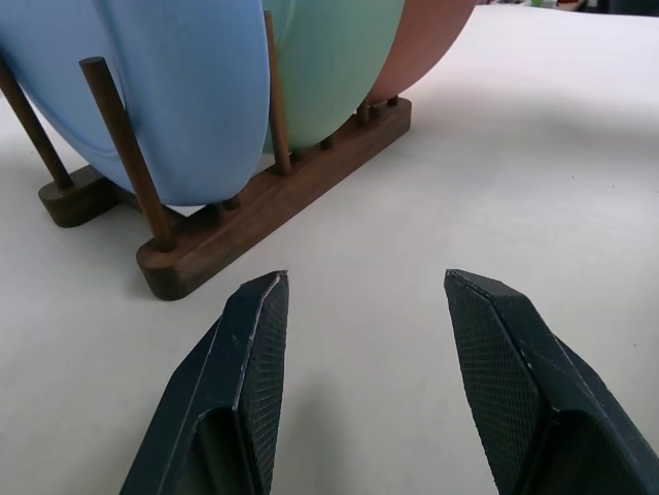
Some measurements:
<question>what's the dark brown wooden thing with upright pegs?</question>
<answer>a dish rack</answer>
<question>What's the range from the camera to the spot at (168, 14) (cm)?</question>
<answer>11.5 cm</answer>
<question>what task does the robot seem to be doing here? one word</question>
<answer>Unracking</answer>
<question>Which is closer: the spot at (194, 233), the spot at (168, 132)?</question>
<answer>The spot at (168, 132)</answer>
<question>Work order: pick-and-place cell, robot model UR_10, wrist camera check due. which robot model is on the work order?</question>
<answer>UR_10</answer>
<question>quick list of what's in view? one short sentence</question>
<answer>A blue, a green and a reddish plate in a dark wooden rack on a white table, with two black gripper fingers in front.</answer>
